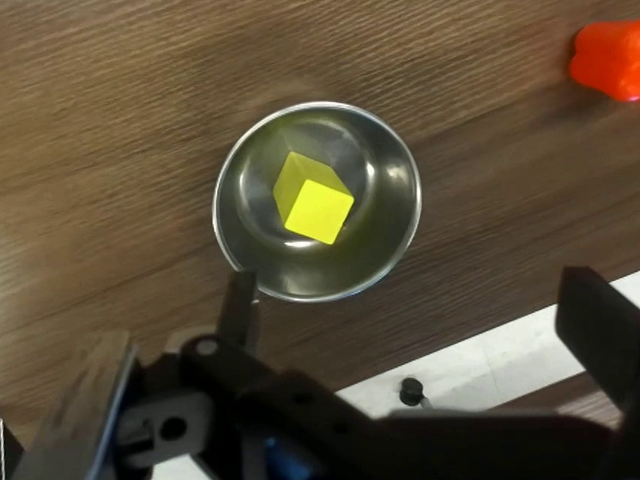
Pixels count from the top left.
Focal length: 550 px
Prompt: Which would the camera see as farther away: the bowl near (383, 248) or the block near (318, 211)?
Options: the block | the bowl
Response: the bowl

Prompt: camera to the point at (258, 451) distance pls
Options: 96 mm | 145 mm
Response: 96 mm

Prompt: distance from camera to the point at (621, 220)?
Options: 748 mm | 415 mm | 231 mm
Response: 415 mm

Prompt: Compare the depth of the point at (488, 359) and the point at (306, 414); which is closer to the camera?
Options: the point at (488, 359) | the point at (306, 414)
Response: the point at (306, 414)

